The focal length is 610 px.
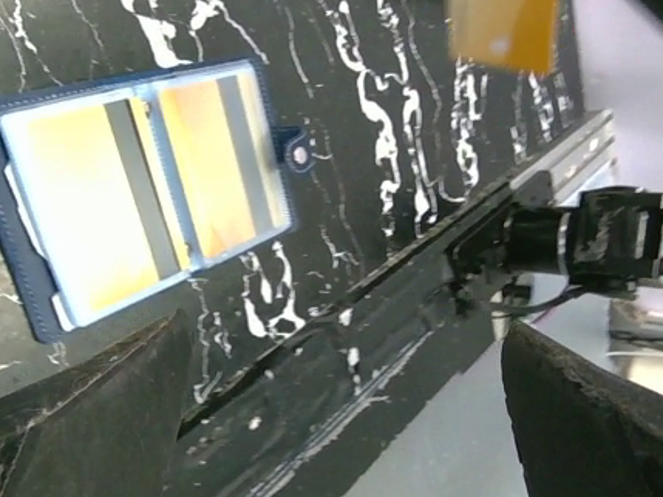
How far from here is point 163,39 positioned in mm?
298

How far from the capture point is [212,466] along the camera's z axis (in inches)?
13.31

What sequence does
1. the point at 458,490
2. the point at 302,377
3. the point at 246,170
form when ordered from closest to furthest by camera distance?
the point at 246,170 < the point at 302,377 < the point at 458,490

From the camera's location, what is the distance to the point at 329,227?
1.287 feet

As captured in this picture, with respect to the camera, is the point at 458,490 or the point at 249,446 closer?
the point at 249,446

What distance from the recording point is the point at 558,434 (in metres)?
0.102

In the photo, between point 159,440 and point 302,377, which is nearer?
point 159,440

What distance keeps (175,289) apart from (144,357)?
0.201 metres

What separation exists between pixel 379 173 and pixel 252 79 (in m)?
0.131

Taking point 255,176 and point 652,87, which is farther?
point 652,87

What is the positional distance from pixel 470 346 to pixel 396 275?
0.130 metres

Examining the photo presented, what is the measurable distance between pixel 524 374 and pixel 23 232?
0.700 ft

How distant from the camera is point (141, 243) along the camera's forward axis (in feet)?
0.933

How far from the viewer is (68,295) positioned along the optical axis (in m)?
0.263

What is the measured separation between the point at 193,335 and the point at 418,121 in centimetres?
23.9

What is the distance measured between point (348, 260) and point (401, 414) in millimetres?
136

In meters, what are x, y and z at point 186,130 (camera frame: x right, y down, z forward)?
(-0.071, -0.058, 0.297)

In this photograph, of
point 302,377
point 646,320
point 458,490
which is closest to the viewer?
point 302,377

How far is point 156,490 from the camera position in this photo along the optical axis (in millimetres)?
123

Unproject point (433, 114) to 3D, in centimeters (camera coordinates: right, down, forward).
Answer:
(8.0, -10.4, 47.1)

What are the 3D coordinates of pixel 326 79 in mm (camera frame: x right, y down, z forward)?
(-3, -107, 383)

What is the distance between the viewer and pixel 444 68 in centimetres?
47.8

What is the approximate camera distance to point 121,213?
27.6cm
